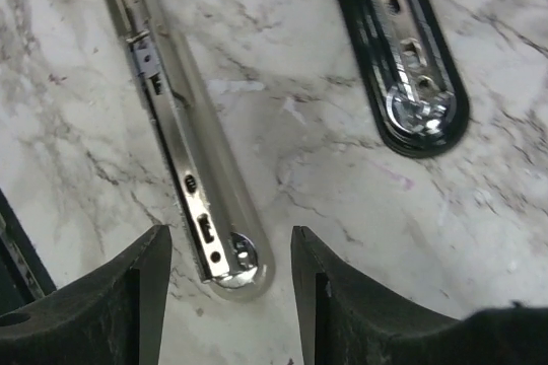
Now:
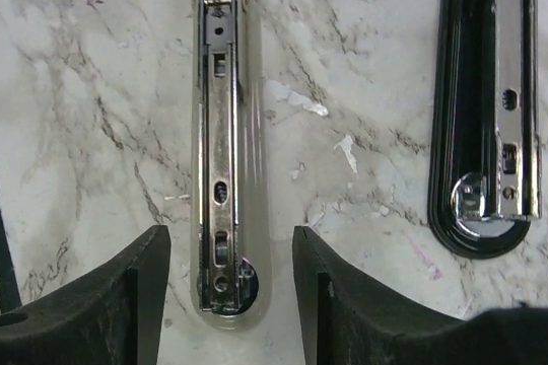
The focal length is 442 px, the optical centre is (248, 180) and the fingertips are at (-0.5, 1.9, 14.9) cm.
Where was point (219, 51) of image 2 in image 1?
[153, 74]
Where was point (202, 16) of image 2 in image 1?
[130, 53]
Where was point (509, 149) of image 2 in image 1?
[412, 48]
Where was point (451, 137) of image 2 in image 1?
[373, 60]
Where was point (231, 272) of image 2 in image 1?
[224, 246]
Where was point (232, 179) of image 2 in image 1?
[195, 169]
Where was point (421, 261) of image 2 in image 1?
[390, 177]
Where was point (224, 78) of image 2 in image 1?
[164, 93]
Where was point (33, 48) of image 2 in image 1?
[30, 135]
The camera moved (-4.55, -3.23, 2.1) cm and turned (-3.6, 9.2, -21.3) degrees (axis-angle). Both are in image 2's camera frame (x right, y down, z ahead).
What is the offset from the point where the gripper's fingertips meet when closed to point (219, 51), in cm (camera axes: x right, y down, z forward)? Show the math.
Same point in image 1: (153, 74)
Lens distortion: small
Corrected for the turn = (153, 74) rotated by (3.6, -9.2, 21.3) degrees = (129, -3)
Disparity in x = 129 - 219 = -90 px
Pixels from centre = 129 - 248 = -119 px
Depth = (focal length × move right - pixels from centre × move ahead) / disparity = (442 × (-4.55) - (-119) × 2.1) / (-90) = (-2011.1 - (-249.9)) / (-90) = -1761.2 / (-90) = 19.6 cm
Right of the camera = (x - centre x) × depth / focal length = (219 - 248) × 19.6 / 442 = -1.3 cm
Down from the camera = (y - centre y) × depth / focal length = (51 - 180) × 19.6 / 442 = -5.7 cm
Offset = (right, down, depth) - fingertips = (-1.3, -5.7, 19.6) - (-0.5, 1.9, 14.9) = (-0.8, -7.6, 4.7) cm
If I closed now, would that point be between the fingertips? no
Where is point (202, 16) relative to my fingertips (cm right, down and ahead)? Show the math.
Same point in image 1: (130, 53)
Lens distortion: small
Corrected for the turn = (130, 53) rotated by (3.6, -9.2, 21.3) degrees = (113, -35)
Disparity in x = 113 - 202 = -89 px
Pixels from centre = 113 - 248 = -135 px
Depth = (focal length × move right - pixels from centre × move ahead) / disparity = (442 × (-4.55) - (-135) × 2.1) / (-89) = (-2011.1 - (-283.5)) / (-89) = -1727.6 / (-89) = 19.4 cm
Right of the camera = (x - centre x) × depth / focal length = (202 - 248) × 19.4 / 442 = -2.0 cm
Down from the camera = (y - centre y) × depth / focal length = (16 - 180) × 19.4 / 442 = -7.2 cm
Offset = (right, down, depth) - fingertips = (-2.0, -7.2, 19.4) - (-0.5, 1.9, 14.9) = (-1.5, -9.1, 4.5) cm
If I closed now, would that point be between the fingertips? no
